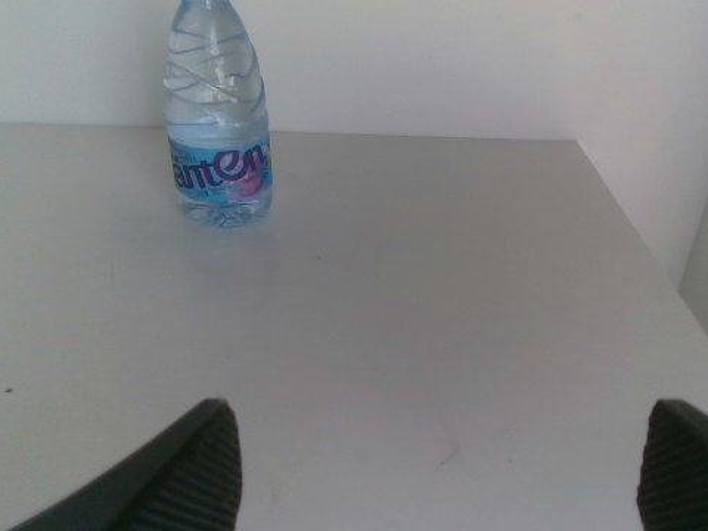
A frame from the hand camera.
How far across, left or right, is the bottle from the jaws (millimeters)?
left by 131 mm
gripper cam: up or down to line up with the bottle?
up
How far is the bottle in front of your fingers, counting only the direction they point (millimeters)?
335 mm
